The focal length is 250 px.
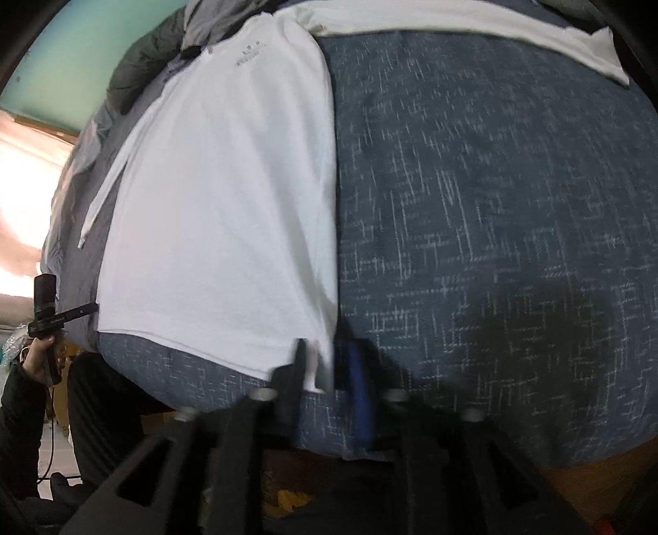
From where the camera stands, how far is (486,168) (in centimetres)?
11.8

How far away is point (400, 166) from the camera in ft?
0.464

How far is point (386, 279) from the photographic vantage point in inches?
5.26

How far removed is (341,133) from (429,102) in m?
0.072

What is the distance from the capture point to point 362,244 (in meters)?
0.143

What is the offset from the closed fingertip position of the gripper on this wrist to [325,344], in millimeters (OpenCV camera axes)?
(-3, -3, 0)

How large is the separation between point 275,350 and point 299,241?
0.070 m

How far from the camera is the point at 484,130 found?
12.0 cm

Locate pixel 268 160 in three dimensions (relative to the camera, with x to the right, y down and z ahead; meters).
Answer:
(-0.049, -0.097, 0.183)

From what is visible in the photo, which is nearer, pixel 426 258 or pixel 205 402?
pixel 426 258

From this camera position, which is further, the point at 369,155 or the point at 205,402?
the point at 205,402

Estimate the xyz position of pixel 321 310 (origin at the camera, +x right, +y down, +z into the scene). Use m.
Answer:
(-0.004, 0.017, 0.139)

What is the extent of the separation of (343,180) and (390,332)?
9.9cm

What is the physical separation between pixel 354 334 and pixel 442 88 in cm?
19.0

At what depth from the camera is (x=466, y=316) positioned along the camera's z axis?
0.112m

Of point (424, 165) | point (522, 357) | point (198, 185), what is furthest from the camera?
point (198, 185)

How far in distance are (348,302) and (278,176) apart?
108 mm

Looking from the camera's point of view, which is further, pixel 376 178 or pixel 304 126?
pixel 304 126

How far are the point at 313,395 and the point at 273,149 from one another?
0.187m

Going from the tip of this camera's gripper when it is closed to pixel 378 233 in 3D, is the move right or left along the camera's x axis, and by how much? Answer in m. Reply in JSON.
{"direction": "right", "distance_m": 0.026}

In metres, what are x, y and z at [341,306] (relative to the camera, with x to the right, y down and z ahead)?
(0.007, 0.015, 0.141)

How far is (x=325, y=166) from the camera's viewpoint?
0.161 metres

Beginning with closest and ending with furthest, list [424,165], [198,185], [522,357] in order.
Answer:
[522,357] < [424,165] < [198,185]

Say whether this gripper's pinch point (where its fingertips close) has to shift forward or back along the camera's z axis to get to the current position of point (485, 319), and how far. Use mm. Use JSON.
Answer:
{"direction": "back", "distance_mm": 21}

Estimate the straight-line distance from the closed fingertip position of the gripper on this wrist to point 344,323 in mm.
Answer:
17

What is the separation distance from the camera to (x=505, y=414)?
92 mm

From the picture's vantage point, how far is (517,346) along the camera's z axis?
0.319 feet
